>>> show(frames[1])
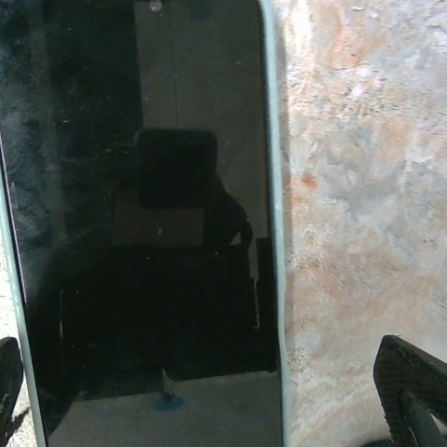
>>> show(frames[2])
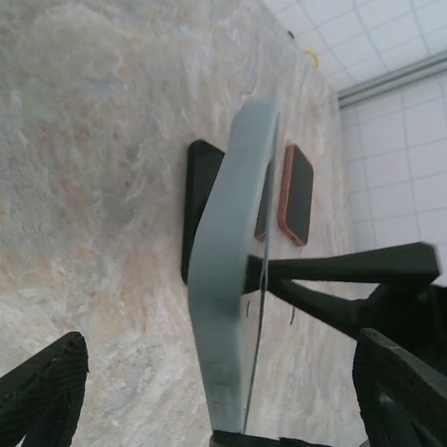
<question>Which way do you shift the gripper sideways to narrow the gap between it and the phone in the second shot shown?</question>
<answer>right</answer>
